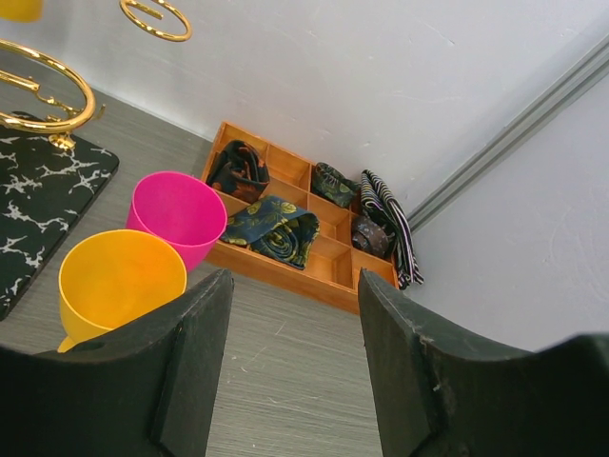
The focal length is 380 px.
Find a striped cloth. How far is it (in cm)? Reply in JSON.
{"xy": [379, 204], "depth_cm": 63.3}
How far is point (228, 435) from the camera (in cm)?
39.2
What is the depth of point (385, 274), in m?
0.63
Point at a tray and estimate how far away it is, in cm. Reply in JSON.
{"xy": [339, 266], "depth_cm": 61.0}
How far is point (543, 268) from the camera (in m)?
0.52
